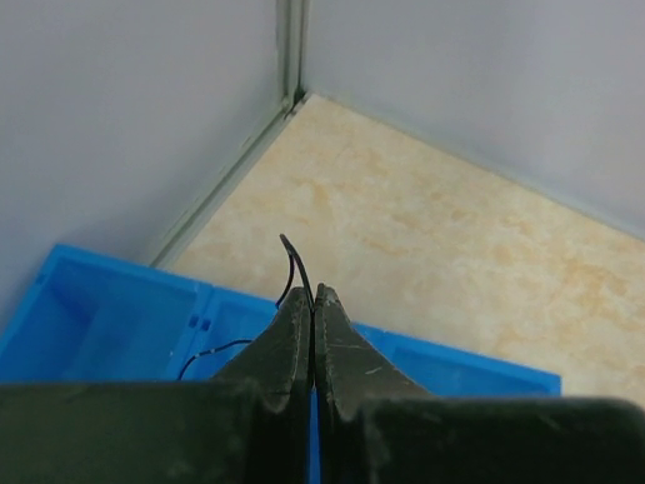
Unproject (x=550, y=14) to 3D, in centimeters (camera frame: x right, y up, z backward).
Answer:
(23.1, 23.0, -49.2)

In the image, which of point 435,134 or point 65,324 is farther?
point 435,134

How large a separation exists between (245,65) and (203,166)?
0.139 meters

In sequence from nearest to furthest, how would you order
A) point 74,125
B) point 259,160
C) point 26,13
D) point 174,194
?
1. point 26,13
2. point 74,125
3. point 174,194
4. point 259,160

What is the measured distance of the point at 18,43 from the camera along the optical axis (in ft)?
1.046

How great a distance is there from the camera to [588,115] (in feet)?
1.817

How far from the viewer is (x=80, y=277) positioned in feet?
1.432

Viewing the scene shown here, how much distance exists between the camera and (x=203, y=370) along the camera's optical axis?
413 millimetres

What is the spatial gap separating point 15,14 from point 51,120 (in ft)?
0.282

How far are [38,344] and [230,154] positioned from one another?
1.131 feet

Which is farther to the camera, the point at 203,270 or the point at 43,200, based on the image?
the point at 203,270

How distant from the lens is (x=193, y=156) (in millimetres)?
595

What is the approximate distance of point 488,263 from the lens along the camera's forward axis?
0.591m

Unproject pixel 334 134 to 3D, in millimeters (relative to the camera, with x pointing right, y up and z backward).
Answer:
(16, 149, -677)

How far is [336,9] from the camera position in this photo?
0.606m

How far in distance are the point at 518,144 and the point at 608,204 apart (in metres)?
0.139

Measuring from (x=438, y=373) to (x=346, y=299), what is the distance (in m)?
0.153

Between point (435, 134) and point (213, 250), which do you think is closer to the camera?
point (213, 250)

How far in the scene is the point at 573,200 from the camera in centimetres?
64.6

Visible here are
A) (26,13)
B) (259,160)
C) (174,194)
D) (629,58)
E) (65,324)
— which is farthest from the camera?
(259,160)

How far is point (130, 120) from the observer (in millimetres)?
460

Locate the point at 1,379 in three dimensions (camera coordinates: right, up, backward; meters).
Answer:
(-0.259, -0.111, -0.386)

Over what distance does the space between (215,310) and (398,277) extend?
9.42 inches
